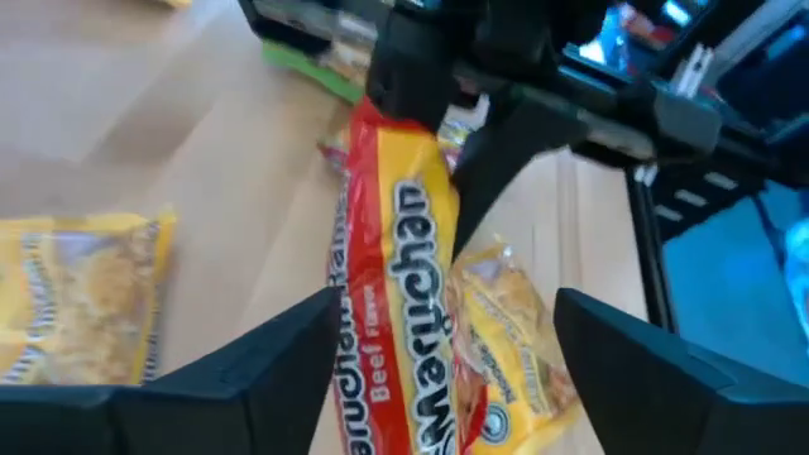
**Question:** To push the red-banded Maruchan packet located at (408, 391) toward the yellow packet located at (82, 264), should I put my hand on the left or right side of the red-banded Maruchan packet located at (408, 391), as seen from the camera?
**Answer:** right

**Question:** With respect to the yellow packet located at (82, 264), does a rightward slide of the gripper in the camera image move it toward it or away from it?
**Answer:** away from it

**Question:** If the camera focused exactly on the yellow packet located at (82, 264), would the red-banded Maruchan packet located at (408, 391) be blurred because it lies in front of the focus or behind the focus?
**Answer:** in front of the focus

